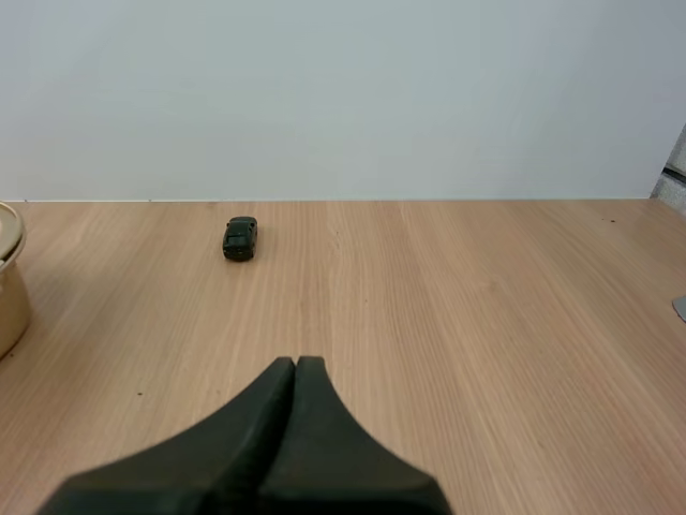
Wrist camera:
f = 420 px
Input: Pushing the lid leftward: does that bring it nearer the image centre?
Output: no
Input: When the lid is dragged toward the photo's centre, which side of it leads, right or left?
Output: right
